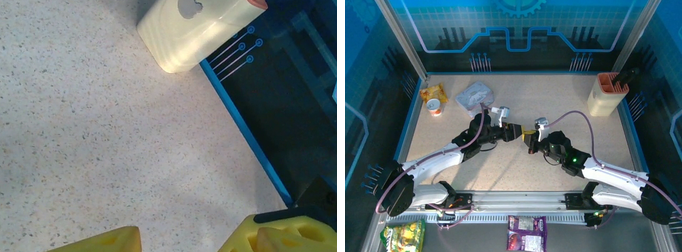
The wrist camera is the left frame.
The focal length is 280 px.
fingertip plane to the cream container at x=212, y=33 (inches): 18
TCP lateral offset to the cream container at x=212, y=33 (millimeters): right: 22
